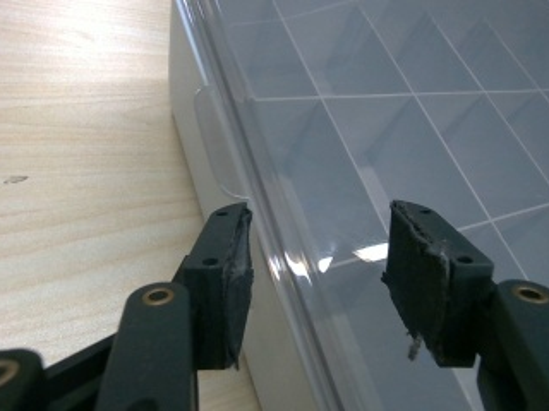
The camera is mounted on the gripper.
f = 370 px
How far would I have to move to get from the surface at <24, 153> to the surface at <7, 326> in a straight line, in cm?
approx 8.1 centimetres
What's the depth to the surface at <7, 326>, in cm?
I'd estimate 14.6 centimetres.
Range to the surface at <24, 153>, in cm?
Maybe 18.0 centimetres.
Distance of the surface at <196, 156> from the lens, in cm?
18.2 centimetres or so.
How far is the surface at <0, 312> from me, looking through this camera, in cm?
I'd say 14.7 centimetres.
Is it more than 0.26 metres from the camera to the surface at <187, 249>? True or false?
false
